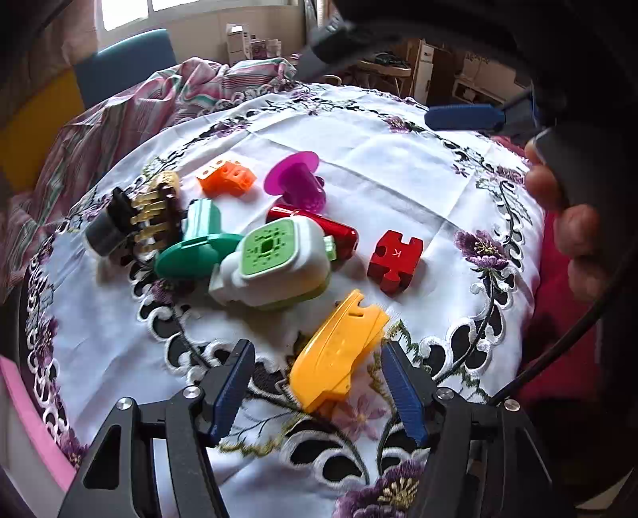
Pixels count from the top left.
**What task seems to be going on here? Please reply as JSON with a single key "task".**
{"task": "picking up or sorting small plastic objects with a hand-held gripper"}

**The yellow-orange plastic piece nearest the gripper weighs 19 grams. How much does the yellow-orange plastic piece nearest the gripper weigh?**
The yellow-orange plastic piece weighs 19 grams.

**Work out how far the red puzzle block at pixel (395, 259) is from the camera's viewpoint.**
approximately 16.3 centimeters

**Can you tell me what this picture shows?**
A gripper with two dark jaws reaches toward a cluster of colorful plastic objects on an embroidered white cloth, with a person's hand holding a dark device at the right.

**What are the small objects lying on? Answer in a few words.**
A white cloth with floral embroidery

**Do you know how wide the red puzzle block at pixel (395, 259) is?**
approximately 3.2 centimeters

